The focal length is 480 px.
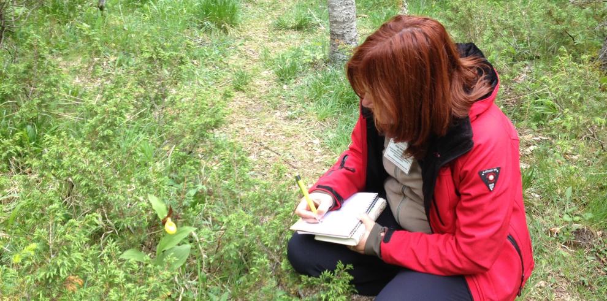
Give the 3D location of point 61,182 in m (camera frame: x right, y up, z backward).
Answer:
(-1.30, -0.18, -2.57)

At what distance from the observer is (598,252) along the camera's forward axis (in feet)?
9.46

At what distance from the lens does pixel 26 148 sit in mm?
3062

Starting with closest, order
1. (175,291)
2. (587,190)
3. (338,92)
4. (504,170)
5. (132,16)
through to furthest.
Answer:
(504,170) < (175,291) < (587,190) < (338,92) < (132,16)

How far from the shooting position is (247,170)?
2594 mm

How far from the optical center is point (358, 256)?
90.7 inches

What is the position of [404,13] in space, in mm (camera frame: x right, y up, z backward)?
(1179, 1605, -5566)

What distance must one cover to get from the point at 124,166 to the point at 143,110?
0.79 meters

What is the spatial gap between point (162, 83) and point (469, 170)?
7.95ft

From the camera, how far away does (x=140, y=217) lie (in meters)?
2.46

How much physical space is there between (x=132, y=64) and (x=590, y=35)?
14.4 ft

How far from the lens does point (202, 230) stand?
2.31 metres

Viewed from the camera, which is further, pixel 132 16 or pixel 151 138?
pixel 132 16

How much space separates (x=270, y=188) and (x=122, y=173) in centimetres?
84

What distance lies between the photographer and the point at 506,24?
15.9ft

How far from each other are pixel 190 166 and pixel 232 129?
1357 mm

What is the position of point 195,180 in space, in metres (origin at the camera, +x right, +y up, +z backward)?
(-0.66, -0.18, -2.90)

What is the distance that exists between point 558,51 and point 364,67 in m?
3.72

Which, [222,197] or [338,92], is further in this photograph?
[338,92]

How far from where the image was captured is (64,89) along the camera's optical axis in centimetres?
348

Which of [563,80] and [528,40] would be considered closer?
[563,80]

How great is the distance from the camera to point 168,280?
212 cm

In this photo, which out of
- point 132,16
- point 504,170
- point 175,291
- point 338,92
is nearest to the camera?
point 504,170
